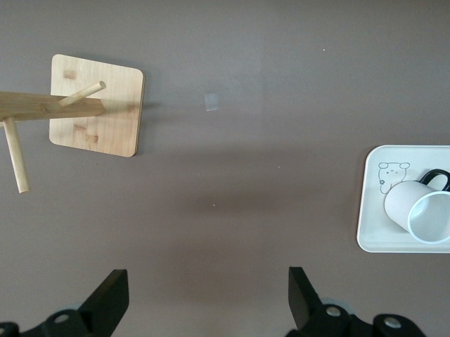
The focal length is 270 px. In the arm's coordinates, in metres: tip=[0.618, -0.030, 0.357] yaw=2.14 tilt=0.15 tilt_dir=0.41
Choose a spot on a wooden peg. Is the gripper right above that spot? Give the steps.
Wooden peg: at (8, 122)
Going straight down, the gripper lands at: (226, 158)
Error right in the picture ~ -0.218 m
Error up in the picture ~ 0.088 m
Picture right, in the arm's axes = (cos(yaw), sin(yaw)) = (cos(2.14), sin(2.14)) = (-0.539, 0.842)
Picture up, in the arm's axes = (-sin(yaw), cos(yaw)) = (-0.842, -0.539)
Move = error right * picture right + error up * picture up = -0.218 * (-0.539, 0.842) + 0.088 * (-0.842, -0.539) = (0.043, -0.231) m
Goal = tip + move = (0.618, -0.030) + (0.043, -0.231) = (0.661, -0.261) m
Distance to move = sqrt(0.043**2 + (-0.231)**2) = 0.235 m
Lined up (within 0.02 m)? 0.235 >= 0.02, so no
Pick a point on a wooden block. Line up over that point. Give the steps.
Wooden block: at (110, 133)
Going straight down, the gripper lands at: (226, 158)
Error right in the picture ~ -0.213 m
Error up in the picture ~ 0.055 m
Picture right, in the arm's axes = (cos(yaw), sin(yaw)) = (cos(2.14), sin(2.14)) = (-0.539, 0.842)
Picture up, in the arm's axes = (-sin(yaw), cos(yaw)) = (-0.842, -0.539)
Move = error right * picture right + error up * picture up = -0.213 * (-0.539, 0.842) + 0.055 * (-0.842, -0.539) = (0.068, -0.209) m
Goal = tip + move = (0.618, -0.030) + (0.068, -0.209) = (0.686, -0.239) m
Distance to move = sqrt(0.068**2 + (-0.209)**2) = 0.220 m
Lined up to begin with (within 0.02 m)? 0.220 >= 0.02, so no
